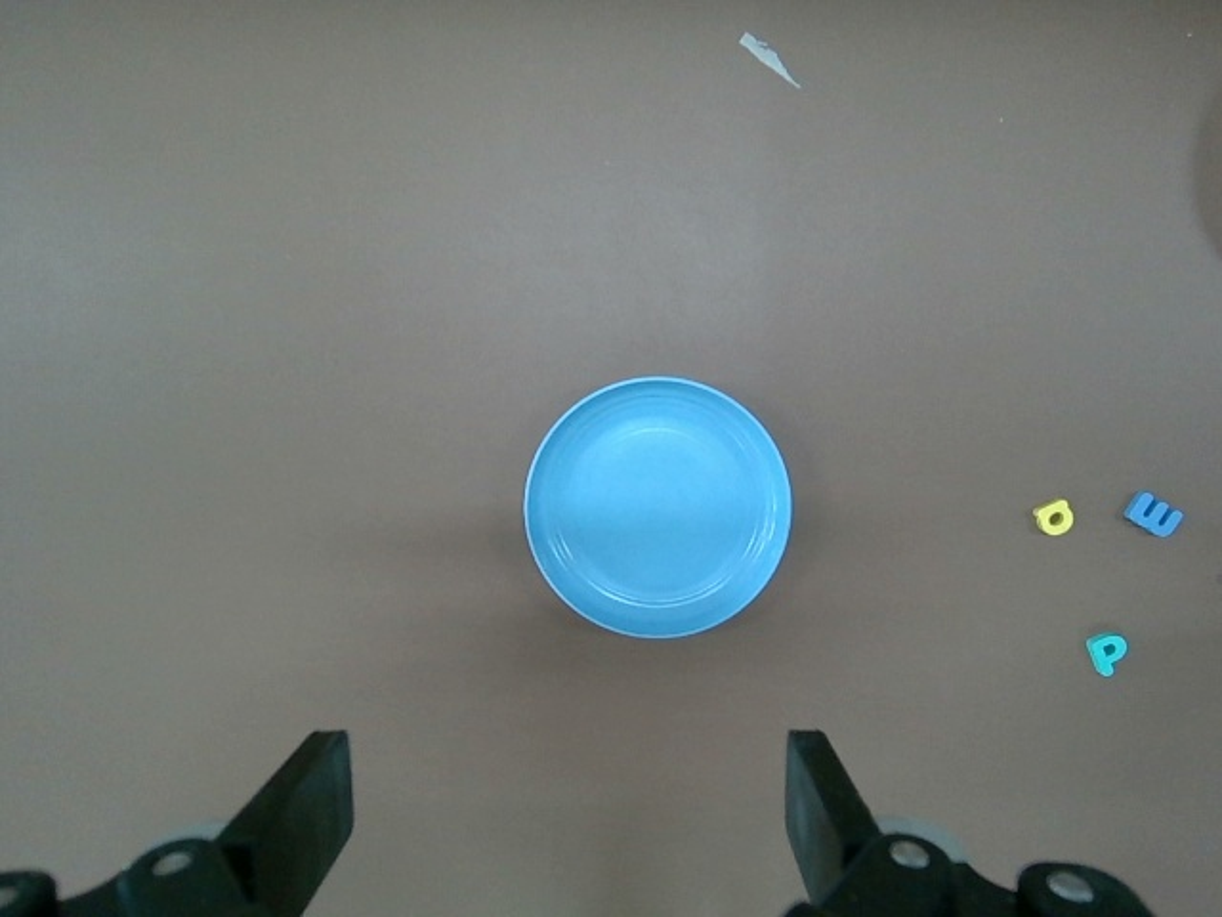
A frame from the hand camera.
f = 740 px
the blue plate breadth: 195 millimetres.
